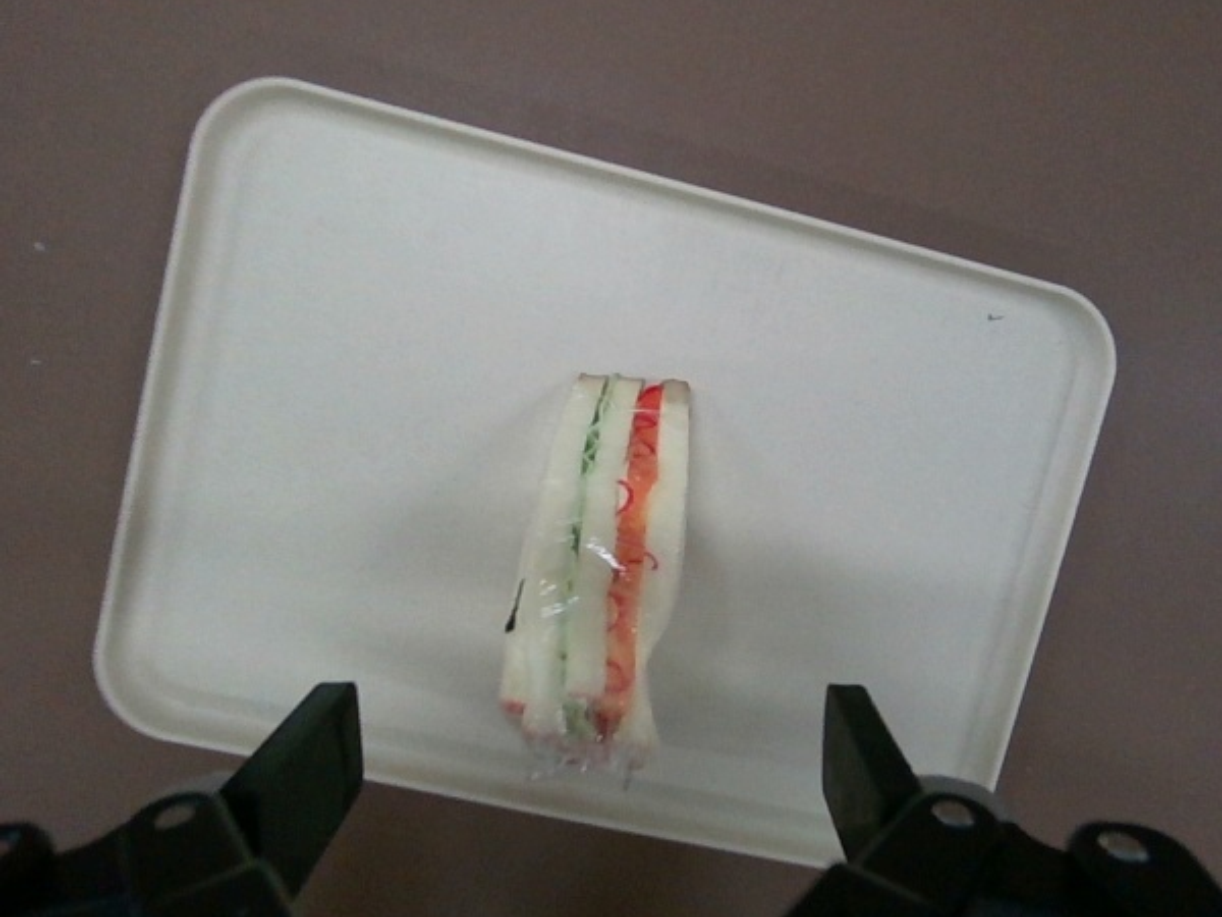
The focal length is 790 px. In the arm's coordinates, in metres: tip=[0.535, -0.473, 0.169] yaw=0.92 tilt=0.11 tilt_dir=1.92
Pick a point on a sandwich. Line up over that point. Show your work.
Sandwich: pixel (599, 565)
Spot straight below the gripper: (600, 591)
Offset right in the picture ≈ -0.001 m
Offset up in the picture ≈ 0.006 m
Picture right, in the arm's axes = (cos(yaw), sin(yaw)) = (cos(0.92), sin(0.92)) = (0.606, 0.796)
Picture up, in the arm's axes = (-sin(yaw), cos(yaw)) = (-0.796, 0.606)
Move = offset right × picture right + offset up × picture up = -0.001 × (0.606, 0.796) + 0.006 × (-0.796, 0.606) = (-0.005, 0.003) m
New position = tip + move = (0.535, -0.473) + (-0.005, 0.003) = (0.530, -0.470) m
Distance to move = √((-0.005)² + 0.003²) = 0.006 m
Already lined up (within 0.02 m)? 0.006 < 0.02, so yes
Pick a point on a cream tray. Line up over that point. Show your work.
Cream tray: pixel (324, 353)
Spot straight below the gripper: (600, 591)
Offset right in the picture ≈ -0.110 m
Offset up in the picture ≈ 0.078 m
Picture right, in the arm's axes = (cos(yaw), sin(yaw)) = (cos(0.92), sin(0.92)) = (0.606, 0.796)
Picture up, in the arm's axes = (-sin(yaw), cos(yaw)) = (-0.796, 0.606)
Move = offset right × picture right + offset up × picture up = -0.110 × (0.606, 0.796) + 0.078 × (-0.796, 0.606) = (-0.129, -0.040) m
New position = tip + move = (0.535, -0.473) + (-0.129, -0.040) = (0.406, -0.513) m
Distance to move = √((-0.129)² + (-0.040)²) = 0.135 m
Already lined up (within 0.02 m)? 0.135 ≥ 0.02, so no
